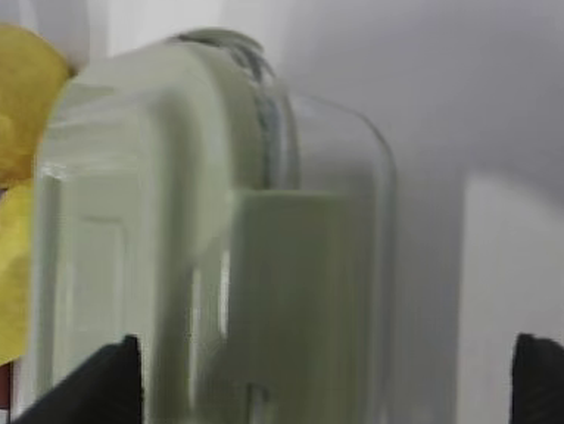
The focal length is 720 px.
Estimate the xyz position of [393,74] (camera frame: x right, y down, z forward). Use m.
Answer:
(0.027, -0.033, 0.175)

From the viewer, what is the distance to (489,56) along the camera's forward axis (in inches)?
5.98

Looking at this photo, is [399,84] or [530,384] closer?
[530,384]

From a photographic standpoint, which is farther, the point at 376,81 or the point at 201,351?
the point at 376,81

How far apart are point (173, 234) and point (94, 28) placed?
0.744 ft

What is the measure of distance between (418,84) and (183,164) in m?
0.067

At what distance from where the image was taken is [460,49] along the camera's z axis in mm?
158

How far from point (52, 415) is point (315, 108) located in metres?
0.121

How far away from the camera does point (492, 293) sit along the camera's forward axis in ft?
0.490

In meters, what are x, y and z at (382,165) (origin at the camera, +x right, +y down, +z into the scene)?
(0.024, -0.011, 0.175)

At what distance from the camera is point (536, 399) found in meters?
0.102

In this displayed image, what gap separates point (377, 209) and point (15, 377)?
0.310m

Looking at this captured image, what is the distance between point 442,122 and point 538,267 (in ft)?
0.133

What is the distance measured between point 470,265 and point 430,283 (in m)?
0.013

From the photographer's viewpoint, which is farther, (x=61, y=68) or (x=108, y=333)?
(x=61, y=68)

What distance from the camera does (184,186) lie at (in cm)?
12.9

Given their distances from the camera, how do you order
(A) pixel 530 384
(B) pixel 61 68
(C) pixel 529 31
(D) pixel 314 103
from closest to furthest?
(A) pixel 530 384, (C) pixel 529 31, (D) pixel 314 103, (B) pixel 61 68

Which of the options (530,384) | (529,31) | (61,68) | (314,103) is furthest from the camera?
(61,68)

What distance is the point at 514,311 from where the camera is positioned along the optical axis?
0.474ft

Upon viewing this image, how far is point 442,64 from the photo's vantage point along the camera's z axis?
0.534 feet

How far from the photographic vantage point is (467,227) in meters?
0.155

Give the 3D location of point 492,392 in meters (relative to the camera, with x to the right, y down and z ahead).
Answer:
(0.044, 0.038, 0.149)

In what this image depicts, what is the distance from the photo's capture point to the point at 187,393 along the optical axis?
0.130 m
